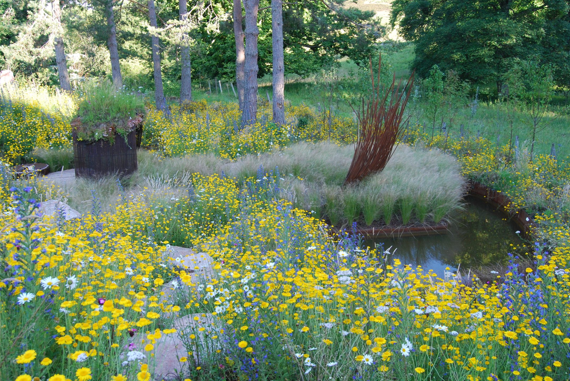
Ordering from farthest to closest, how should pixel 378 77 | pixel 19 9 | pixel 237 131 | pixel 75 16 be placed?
pixel 19 9 → pixel 75 16 → pixel 237 131 → pixel 378 77

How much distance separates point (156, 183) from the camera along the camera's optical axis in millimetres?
6106

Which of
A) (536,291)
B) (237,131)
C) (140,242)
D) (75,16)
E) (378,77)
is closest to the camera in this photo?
(536,291)

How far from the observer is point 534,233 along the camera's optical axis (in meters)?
6.03

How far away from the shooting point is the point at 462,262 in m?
5.67

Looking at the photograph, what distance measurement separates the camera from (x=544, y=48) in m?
17.9

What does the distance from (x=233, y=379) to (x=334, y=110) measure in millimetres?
12177

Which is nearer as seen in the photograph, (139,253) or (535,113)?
(139,253)

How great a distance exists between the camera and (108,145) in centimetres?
658

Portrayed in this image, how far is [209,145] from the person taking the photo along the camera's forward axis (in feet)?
28.2

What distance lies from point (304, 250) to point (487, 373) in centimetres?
207

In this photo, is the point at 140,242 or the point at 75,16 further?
the point at 75,16

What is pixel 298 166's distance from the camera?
7.41 m

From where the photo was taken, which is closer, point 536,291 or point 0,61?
point 536,291

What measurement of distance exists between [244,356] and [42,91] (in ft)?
39.1

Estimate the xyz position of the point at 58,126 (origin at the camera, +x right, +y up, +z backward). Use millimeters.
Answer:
(-5072, 1426, -8806)

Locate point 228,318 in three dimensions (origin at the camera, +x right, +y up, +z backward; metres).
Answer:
(-0.29, -0.65, -2.05)

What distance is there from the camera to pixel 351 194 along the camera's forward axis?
6.69 metres

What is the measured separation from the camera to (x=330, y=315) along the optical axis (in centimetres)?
230

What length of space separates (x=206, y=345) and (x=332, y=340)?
652mm

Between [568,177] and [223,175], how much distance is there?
6172 mm

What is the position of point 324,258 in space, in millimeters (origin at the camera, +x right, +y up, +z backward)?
(347, -602, -3560)

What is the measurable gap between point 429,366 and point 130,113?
628 cm
